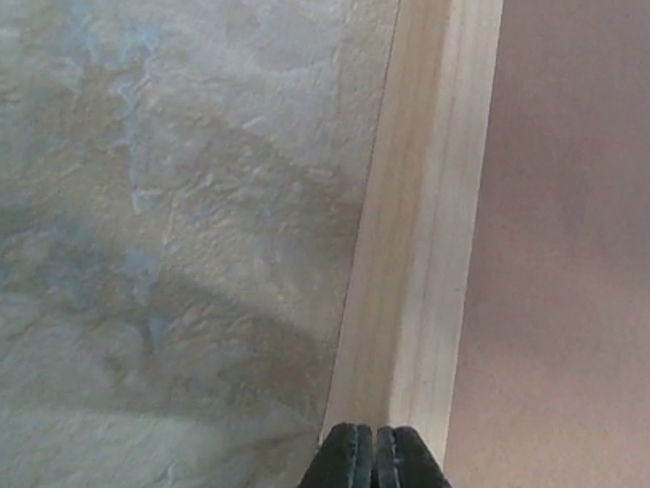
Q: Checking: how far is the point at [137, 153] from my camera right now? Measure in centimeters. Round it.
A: 9
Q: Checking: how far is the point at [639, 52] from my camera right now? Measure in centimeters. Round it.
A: 18
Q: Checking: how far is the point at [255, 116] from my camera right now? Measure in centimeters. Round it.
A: 10
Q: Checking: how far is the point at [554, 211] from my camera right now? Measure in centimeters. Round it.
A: 14
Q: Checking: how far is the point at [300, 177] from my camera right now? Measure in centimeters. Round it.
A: 11
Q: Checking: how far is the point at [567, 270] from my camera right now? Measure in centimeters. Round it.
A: 14
